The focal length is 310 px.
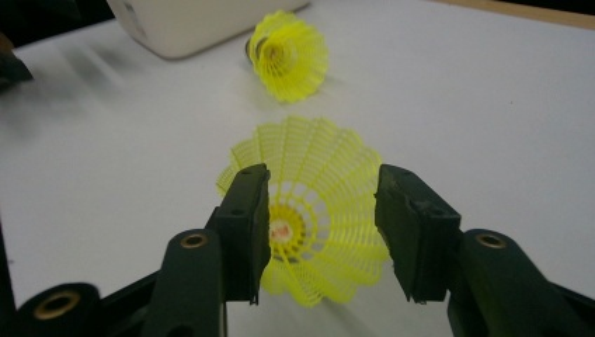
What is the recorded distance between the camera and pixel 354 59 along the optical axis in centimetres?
31.2

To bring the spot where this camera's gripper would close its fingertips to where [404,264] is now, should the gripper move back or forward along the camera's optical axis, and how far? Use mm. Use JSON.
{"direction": "back", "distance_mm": 32}

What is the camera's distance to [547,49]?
0.942 ft

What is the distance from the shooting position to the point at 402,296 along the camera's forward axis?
0.143 meters

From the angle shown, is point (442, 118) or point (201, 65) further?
point (201, 65)

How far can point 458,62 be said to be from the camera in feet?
0.943

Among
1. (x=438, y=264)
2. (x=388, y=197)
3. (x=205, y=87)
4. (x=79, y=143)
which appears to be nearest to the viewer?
(x=438, y=264)

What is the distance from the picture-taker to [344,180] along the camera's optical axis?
0.162 metres

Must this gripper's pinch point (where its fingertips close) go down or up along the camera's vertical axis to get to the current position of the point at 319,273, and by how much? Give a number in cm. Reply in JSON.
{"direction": "down", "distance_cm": 4.3}

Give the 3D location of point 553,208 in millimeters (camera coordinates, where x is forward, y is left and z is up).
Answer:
(169, -143, -22)

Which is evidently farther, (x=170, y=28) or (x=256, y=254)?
(x=170, y=28)

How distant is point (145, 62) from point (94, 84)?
0.201 ft

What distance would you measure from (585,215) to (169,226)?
0.774ft

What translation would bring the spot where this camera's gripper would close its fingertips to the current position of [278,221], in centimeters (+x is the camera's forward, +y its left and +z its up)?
(5.5, 1.9, -2.2)

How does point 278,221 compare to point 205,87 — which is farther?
point 205,87

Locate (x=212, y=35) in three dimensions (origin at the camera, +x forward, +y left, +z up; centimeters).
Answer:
(36.0, 10.0, 15.7)

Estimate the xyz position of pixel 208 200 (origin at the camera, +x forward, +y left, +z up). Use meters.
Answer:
(0.200, 0.058, -0.021)

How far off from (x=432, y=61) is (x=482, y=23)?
0.364ft

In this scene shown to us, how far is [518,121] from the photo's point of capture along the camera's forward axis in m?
0.221

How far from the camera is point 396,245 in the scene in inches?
3.39

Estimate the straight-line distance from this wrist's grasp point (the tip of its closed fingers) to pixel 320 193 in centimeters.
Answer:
5.4

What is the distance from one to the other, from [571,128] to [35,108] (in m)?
0.473

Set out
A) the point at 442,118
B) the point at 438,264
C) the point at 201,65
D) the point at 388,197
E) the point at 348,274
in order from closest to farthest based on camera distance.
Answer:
the point at 438,264 < the point at 388,197 < the point at 348,274 < the point at 442,118 < the point at 201,65

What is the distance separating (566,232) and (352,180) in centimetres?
11.4

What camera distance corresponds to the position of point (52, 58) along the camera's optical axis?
40.2cm

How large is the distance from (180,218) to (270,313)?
85 millimetres

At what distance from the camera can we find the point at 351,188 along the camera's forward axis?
15.9 cm
